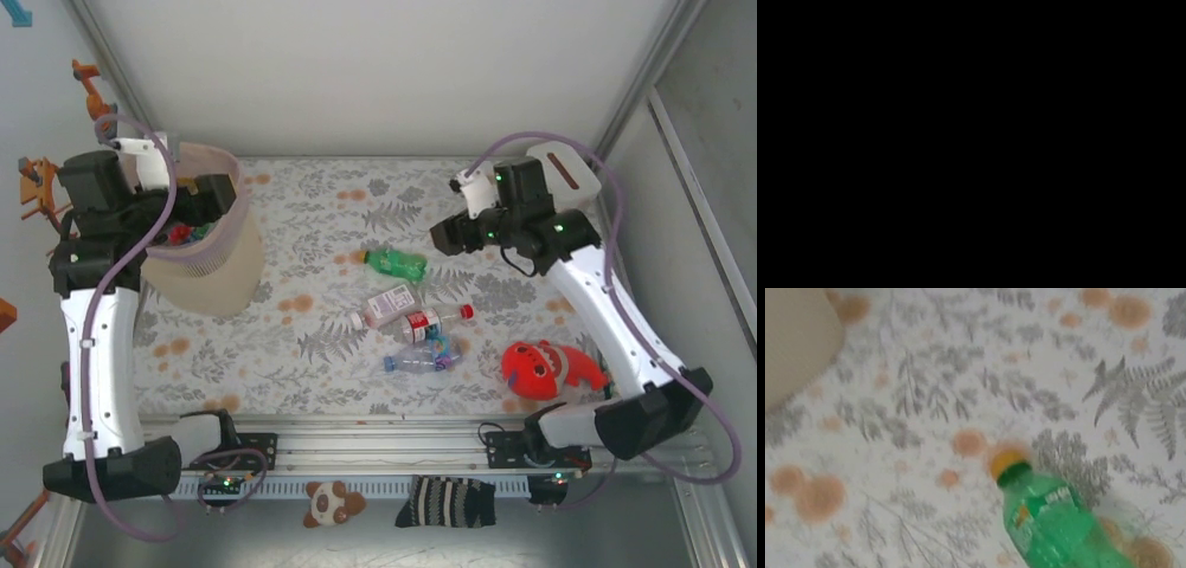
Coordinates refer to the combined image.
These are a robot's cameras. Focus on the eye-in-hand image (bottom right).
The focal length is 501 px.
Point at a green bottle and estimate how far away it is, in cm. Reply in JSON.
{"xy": [1071, 551], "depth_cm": 34.3}
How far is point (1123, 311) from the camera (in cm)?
48.7
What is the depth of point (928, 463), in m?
0.448
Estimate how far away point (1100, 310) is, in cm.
49.1
